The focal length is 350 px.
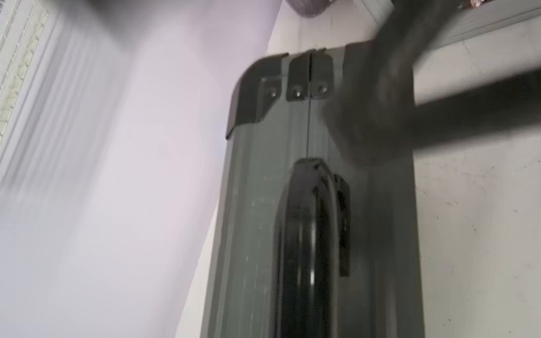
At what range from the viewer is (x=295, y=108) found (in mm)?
172

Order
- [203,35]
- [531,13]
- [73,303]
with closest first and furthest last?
[531,13]
[73,303]
[203,35]

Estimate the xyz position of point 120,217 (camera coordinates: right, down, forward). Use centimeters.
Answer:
(-23.5, 7.5, 57.8)

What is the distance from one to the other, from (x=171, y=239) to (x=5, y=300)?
0.23 meters

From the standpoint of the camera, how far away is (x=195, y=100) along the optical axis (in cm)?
62.6

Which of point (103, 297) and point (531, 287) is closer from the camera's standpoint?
point (531, 287)

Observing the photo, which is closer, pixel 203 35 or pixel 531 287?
pixel 531 287

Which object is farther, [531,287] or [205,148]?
[205,148]

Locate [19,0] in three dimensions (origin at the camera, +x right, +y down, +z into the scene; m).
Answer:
(-0.301, -0.190, 0.474)

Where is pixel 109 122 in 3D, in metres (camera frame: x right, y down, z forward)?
(-0.239, -0.062, 0.560)

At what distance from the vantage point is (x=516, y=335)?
0.24 m

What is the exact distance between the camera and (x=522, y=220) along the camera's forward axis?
0.863ft

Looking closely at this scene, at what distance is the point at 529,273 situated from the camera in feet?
0.81

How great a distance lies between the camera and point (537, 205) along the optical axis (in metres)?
0.26

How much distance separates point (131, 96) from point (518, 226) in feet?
1.77

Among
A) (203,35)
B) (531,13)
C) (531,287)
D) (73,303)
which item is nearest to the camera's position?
(531,287)

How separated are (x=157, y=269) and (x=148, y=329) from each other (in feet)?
0.33

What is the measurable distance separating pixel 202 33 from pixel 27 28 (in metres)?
0.24

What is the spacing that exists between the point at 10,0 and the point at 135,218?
0.30 m

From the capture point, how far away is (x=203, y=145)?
0.64 meters

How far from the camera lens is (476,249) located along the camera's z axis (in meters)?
0.28

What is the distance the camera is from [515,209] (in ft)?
0.89

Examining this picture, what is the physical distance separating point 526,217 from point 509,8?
0.623ft
